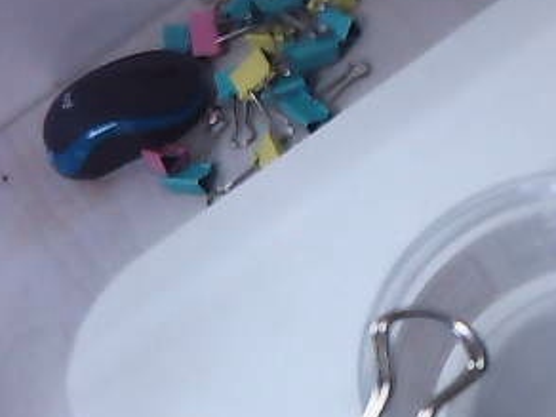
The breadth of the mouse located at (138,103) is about 5.2 centimetres.
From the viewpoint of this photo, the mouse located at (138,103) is 46.5 centimetres away.
